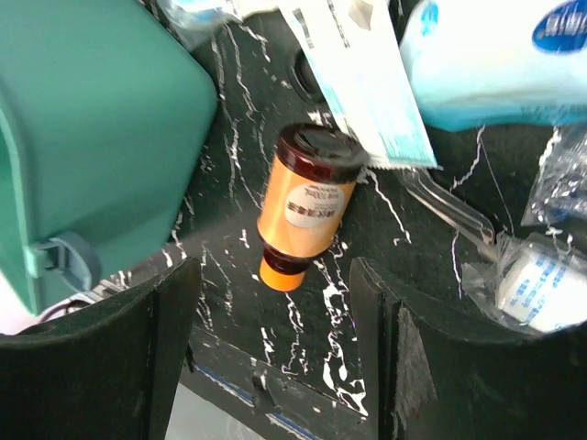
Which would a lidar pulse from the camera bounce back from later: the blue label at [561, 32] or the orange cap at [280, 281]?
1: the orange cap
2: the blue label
1: the orange cap
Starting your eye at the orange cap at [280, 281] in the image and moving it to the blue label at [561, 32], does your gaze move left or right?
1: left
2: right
2: right
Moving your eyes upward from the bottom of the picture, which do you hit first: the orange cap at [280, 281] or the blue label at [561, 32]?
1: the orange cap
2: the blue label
1: the orange cap
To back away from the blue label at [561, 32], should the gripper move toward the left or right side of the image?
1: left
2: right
1: left
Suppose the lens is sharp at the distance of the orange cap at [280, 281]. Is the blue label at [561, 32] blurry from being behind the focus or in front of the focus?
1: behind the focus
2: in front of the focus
2: in front of the focus
